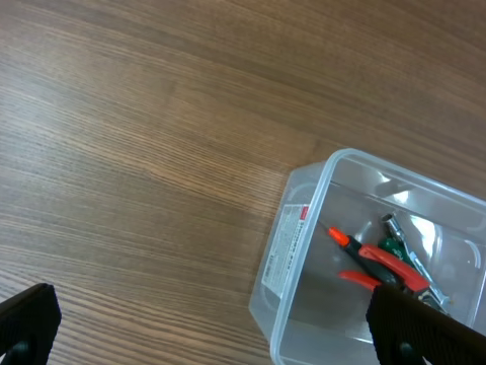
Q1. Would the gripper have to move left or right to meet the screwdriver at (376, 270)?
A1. Right.

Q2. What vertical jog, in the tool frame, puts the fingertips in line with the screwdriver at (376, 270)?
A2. 0.167 m down.

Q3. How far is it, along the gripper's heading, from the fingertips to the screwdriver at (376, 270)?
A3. 0.207 m.

